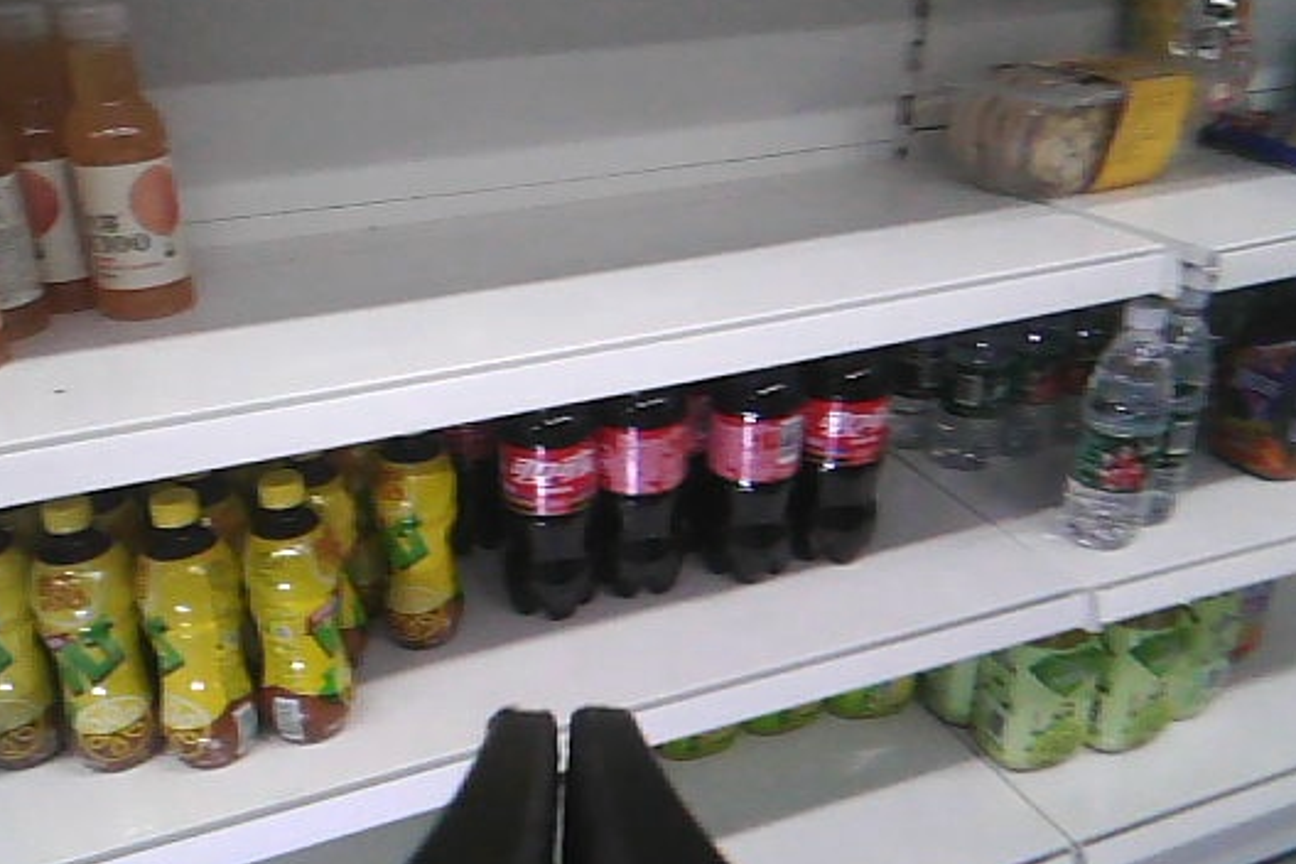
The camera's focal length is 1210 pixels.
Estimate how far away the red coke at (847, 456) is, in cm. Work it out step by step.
Real size ~ 6.8 cm
Edge pixels: (803, 453), (881, 460)
Size in the image = sqrt((881 - 803)**2 + (460 - 453)**2) = 78 px
Depth = focal length * real size / size in the image = 1210 * 6.8 / 78 = 105.5 cm
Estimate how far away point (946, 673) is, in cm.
123.4
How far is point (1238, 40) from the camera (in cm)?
117.2
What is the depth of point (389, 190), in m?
1.018
